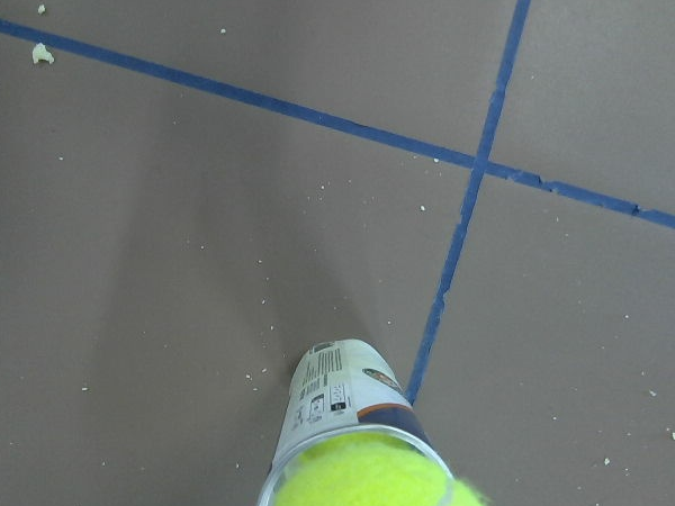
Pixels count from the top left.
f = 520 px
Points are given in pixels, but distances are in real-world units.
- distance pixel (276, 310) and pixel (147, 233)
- 11.4 cm
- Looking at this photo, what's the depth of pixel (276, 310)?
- 39.8 cm
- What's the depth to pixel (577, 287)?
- 40.3 cm
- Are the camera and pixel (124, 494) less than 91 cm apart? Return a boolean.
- true
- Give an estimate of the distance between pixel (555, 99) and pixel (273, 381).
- 30.4 cm
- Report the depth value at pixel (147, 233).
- 39.6 cm
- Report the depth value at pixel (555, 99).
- 40.0 cm
